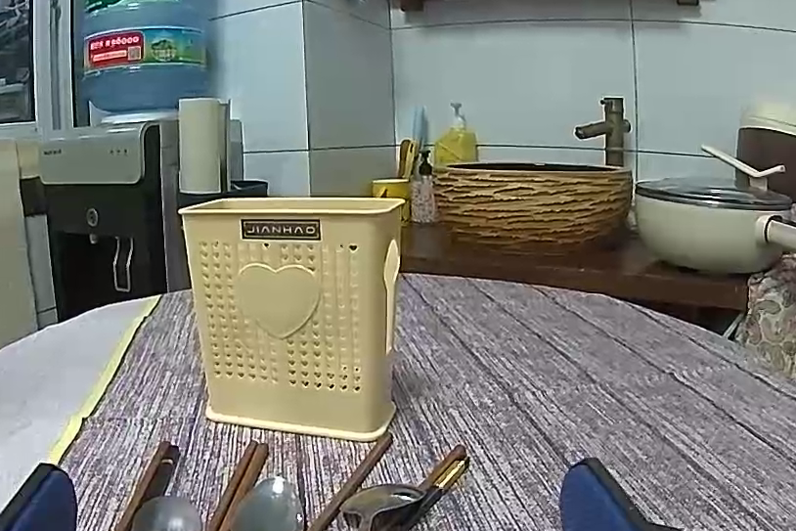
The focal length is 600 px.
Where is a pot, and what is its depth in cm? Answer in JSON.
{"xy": [705, 230], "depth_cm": 74.2}
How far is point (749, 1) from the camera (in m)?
0.930
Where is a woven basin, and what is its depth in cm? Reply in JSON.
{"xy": [534, 200], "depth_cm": 90.9}
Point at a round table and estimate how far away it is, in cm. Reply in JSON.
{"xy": [558, 445], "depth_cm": 36.8}
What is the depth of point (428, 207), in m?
1.297
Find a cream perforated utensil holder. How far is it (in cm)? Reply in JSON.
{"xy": [299, 318], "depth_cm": 38.6}
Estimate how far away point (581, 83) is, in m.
1.186
